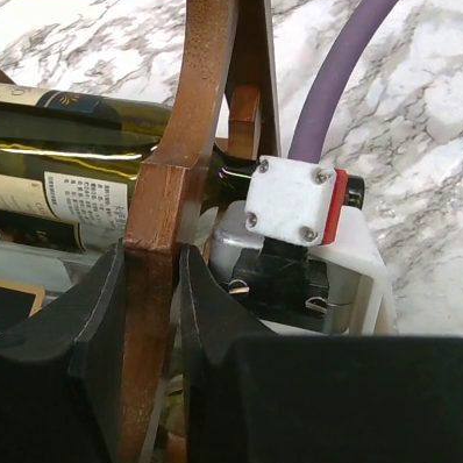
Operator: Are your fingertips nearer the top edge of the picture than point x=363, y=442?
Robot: Yes.
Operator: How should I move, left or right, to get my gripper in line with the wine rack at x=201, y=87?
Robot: The lateral correction needed for the wine rack at x=201, y=87 is to the right.
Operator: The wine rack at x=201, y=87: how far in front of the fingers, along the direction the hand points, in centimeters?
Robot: Along the tool axis, the wine rack at x=201, y=87 sits beyond the tool tip by 5.4cm.
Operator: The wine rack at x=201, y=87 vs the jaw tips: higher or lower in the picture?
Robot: In the picture, the wine rack at x=201, y=87 appears higher than the jaw tips.
